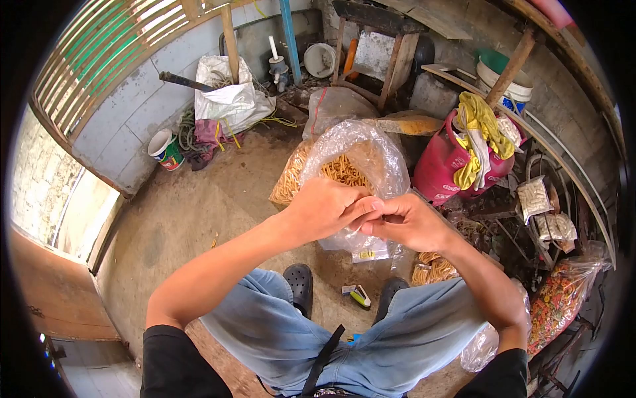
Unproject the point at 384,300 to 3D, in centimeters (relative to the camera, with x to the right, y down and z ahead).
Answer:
(23.2, 33.8, 65.7)

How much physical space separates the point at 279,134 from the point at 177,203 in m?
0.65

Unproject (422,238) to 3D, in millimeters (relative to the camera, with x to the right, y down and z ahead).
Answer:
(126, 39, 228)

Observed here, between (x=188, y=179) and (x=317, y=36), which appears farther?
(x=317, y=36)

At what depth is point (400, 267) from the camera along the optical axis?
0.74m

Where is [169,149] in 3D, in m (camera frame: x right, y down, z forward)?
(-0.804, -0.302, 0.824)

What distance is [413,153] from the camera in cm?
85.3

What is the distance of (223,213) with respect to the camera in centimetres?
84.2

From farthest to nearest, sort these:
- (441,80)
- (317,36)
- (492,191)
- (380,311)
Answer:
(317,36) > (492,191) > (441,80) > (380,311)

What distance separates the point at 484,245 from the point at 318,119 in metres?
1.03

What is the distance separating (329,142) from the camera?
1.890 ft

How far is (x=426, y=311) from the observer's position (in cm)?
33.5

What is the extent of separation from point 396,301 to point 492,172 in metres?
0.62

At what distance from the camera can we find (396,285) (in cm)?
65.5

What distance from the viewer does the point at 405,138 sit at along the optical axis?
2.713ft

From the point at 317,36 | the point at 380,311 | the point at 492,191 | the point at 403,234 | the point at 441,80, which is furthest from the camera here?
the point at 317,36

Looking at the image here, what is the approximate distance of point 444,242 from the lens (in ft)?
0.75

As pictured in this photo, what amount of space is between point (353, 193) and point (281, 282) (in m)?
0.40

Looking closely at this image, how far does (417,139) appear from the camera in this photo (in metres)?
0.85

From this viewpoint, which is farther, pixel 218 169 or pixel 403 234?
pixel 218 169

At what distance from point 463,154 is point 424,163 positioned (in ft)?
0.73

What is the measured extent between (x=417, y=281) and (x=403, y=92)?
1.14 m

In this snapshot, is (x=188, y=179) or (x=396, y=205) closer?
(x=396, y=205)
